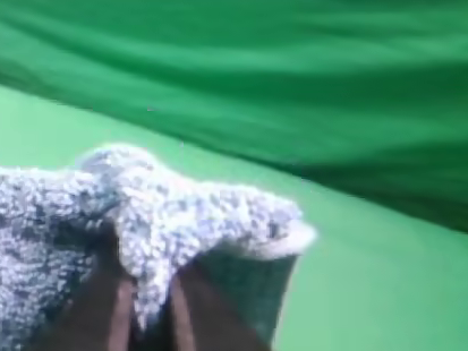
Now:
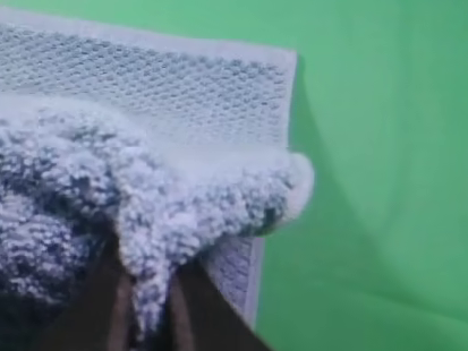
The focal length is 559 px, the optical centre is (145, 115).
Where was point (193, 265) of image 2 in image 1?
on the gripper
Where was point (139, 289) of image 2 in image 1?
moved
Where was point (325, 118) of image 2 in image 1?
out of view
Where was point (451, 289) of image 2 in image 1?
out of view
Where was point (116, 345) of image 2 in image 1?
on the gripper
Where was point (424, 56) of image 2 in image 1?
out of view
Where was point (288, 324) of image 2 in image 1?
out of view
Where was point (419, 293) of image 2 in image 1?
out of view
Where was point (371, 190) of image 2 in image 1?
out of view
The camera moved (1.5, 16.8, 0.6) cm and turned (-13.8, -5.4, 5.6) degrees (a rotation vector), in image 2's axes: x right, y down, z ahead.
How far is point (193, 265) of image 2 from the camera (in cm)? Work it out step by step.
Match in image 1: it moves with the camera, so can't triangulate
Depth ≈ 10.2 cm
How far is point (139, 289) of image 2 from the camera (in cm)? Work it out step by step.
Match in image 1: it moved, so can't triangulate
Depth ≈ 9.7 cm
